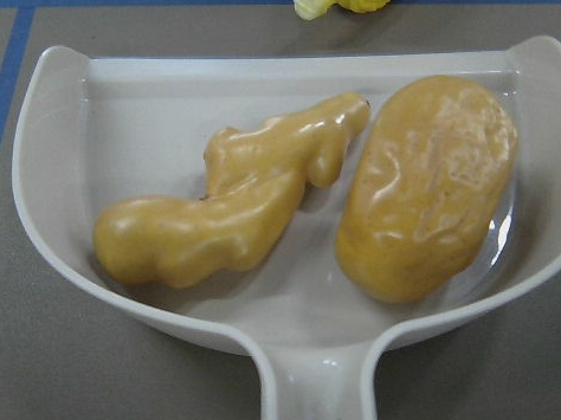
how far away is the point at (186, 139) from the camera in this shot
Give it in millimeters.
264 millimeters
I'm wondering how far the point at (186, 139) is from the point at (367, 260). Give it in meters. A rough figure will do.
0.11 meters
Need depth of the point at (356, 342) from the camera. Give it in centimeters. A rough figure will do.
21 centimeters
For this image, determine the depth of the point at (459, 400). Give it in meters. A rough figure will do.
0.21 meters
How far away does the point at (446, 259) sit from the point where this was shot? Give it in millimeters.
191 millimeters
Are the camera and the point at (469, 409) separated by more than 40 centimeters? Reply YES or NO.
NO
